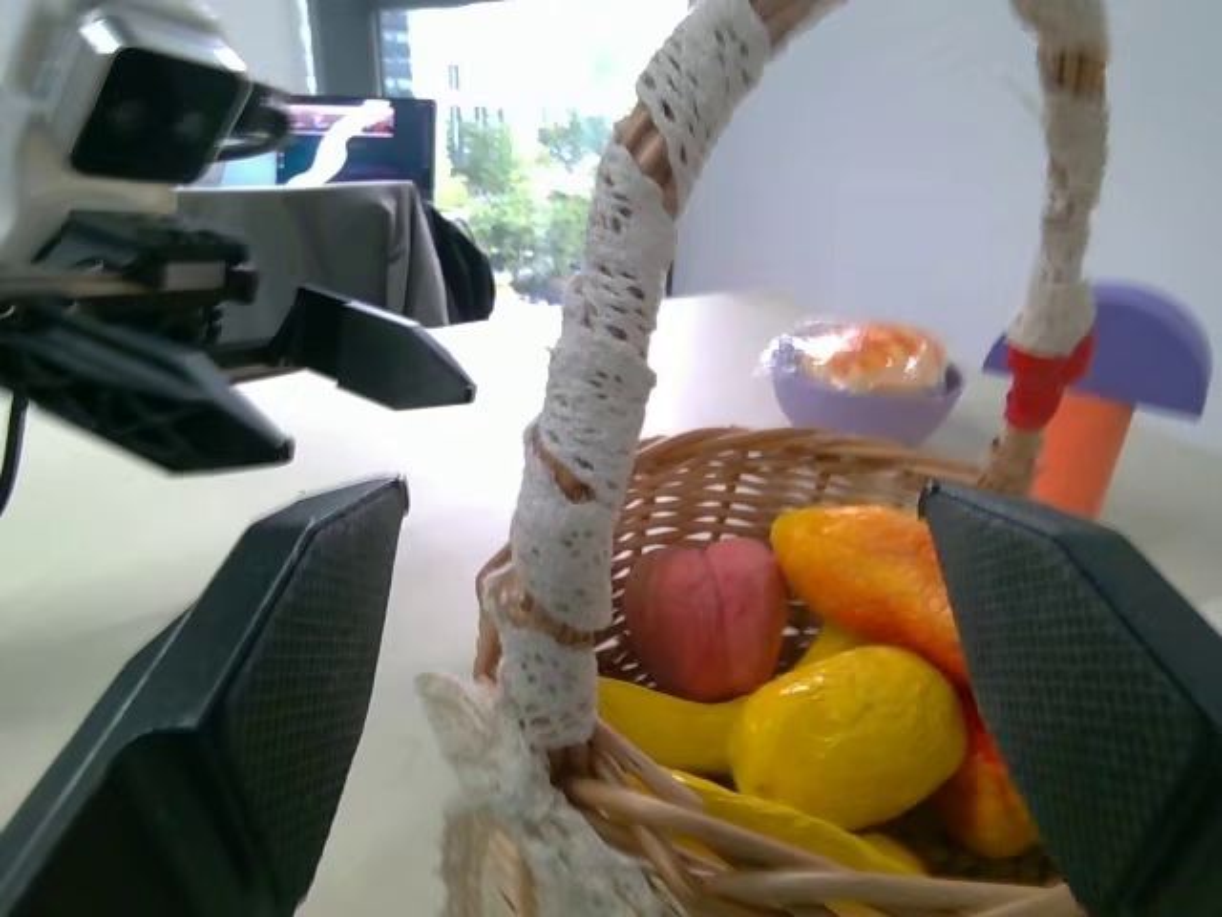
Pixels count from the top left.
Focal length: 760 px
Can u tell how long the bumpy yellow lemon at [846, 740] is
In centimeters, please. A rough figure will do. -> 7
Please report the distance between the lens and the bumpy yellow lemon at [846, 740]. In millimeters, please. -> 202
